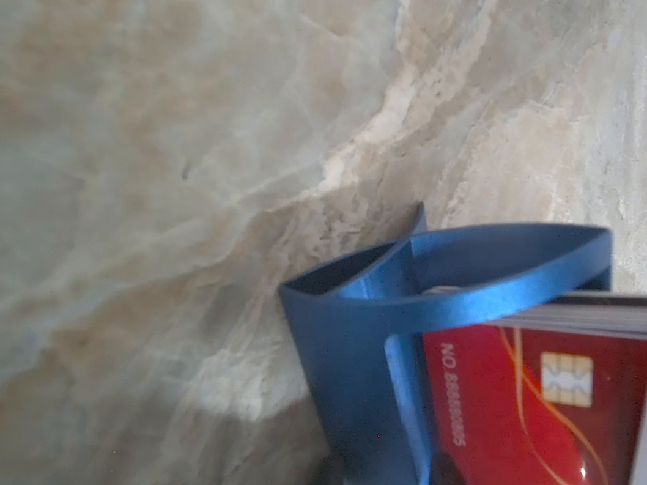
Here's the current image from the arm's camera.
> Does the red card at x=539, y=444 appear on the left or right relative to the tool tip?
Right.
